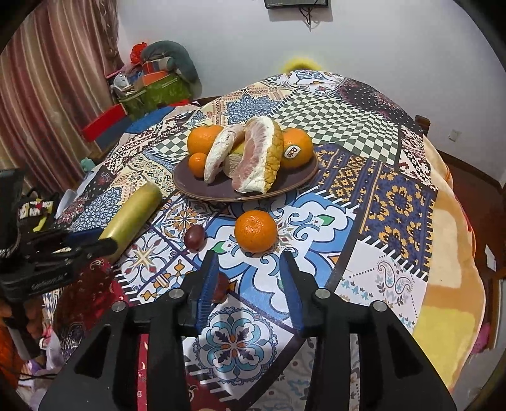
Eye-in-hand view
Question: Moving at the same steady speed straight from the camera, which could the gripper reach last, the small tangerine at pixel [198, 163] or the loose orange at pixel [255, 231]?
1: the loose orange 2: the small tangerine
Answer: 2

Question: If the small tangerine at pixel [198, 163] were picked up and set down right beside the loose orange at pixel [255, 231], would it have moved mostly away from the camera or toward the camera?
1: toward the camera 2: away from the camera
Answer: 1

